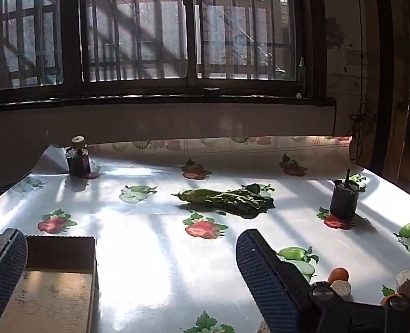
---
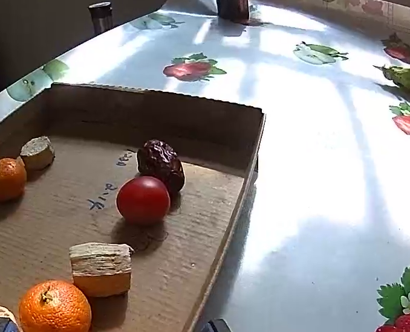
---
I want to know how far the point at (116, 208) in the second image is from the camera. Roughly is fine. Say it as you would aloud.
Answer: Twenty-four centimetres.
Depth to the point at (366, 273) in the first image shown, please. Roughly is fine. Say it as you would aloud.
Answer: Thirty-eight centimetres.
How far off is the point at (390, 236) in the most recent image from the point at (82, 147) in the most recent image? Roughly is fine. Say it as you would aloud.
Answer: Twenty-five centimetres.
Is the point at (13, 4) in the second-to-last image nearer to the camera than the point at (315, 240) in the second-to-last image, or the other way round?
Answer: The point at (315, 240) in the second-to-last image.
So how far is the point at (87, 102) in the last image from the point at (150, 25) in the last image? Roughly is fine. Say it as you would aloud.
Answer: Thirty centimetres.
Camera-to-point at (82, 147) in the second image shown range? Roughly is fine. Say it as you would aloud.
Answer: Thirty centimetres.
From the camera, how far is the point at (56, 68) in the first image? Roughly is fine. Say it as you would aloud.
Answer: One hundred thirty-seven centimetres.
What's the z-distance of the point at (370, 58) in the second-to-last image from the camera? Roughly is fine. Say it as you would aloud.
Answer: One hundred thirty-eight centimetres.
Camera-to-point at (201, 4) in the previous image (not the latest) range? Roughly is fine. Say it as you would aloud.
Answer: One hundred thirty-five centimetres.
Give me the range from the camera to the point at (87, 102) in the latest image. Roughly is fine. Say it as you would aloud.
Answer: Thirty-two centimetres.
